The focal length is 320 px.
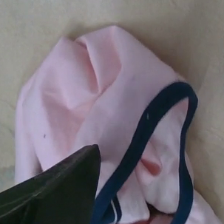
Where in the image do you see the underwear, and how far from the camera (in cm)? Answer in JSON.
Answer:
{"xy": [98, 94], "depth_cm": 16.3}

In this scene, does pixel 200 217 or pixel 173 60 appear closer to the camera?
pixel 173 60

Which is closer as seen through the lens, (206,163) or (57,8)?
(57,8)

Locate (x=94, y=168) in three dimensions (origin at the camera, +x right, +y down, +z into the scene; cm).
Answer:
(-0.6, 2.4, 14.2)

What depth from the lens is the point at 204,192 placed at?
0.223 metres

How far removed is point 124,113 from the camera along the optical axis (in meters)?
0.158

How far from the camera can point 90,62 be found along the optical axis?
0.540 ft

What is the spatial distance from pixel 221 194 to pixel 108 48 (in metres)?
0.135

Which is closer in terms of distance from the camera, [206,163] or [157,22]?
[157,22]

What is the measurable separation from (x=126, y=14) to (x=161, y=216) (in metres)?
0.120

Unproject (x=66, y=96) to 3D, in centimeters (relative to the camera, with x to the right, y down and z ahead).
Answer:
(-2.2, -0.8, 17.0)

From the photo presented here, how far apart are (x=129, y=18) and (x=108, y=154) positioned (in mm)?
67

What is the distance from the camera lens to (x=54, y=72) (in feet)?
0.553

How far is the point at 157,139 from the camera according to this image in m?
0.169

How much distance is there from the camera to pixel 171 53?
0.525 feet

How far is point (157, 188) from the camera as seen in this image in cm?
18.2

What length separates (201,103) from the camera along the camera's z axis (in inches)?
6.86

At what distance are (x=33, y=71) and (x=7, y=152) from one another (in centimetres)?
8.0
